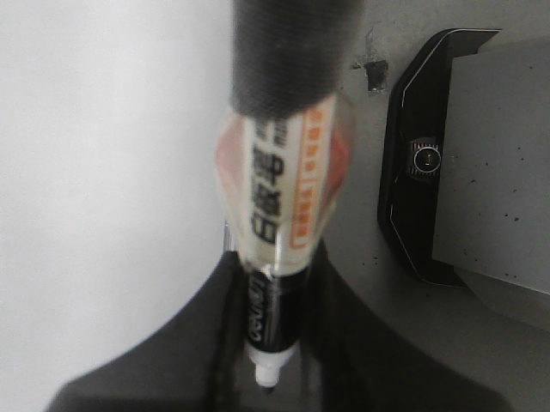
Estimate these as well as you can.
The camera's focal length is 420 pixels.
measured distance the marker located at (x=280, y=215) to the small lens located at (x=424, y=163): 32 in
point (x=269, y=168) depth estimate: 3 in
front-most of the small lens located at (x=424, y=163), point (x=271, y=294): point (x=271, y=294)
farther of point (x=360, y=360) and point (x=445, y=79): point (x=445, y=79)
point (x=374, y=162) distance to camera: 41 in
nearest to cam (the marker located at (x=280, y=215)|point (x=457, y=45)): the marker located at (x=280, y=215)
